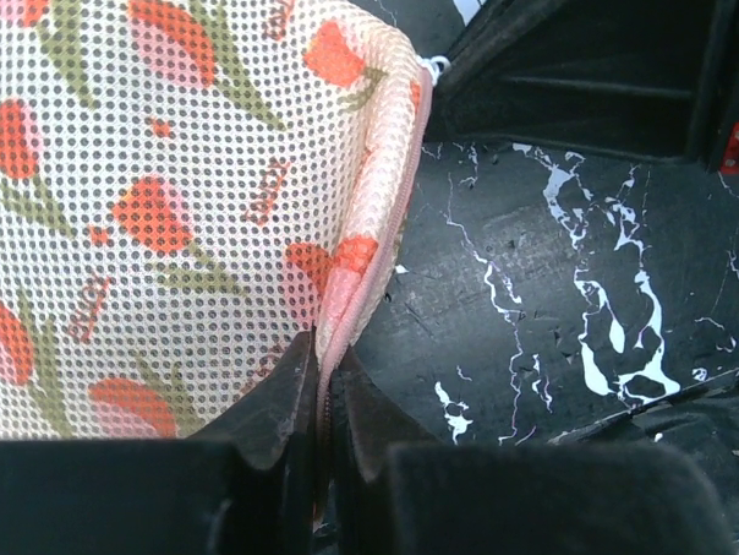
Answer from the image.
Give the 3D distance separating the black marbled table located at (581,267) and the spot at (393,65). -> 12.7 cm
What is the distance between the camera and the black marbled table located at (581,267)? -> 23.1 cm
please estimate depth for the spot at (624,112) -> 14.7 cm
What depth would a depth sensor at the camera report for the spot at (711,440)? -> 24.9 cm
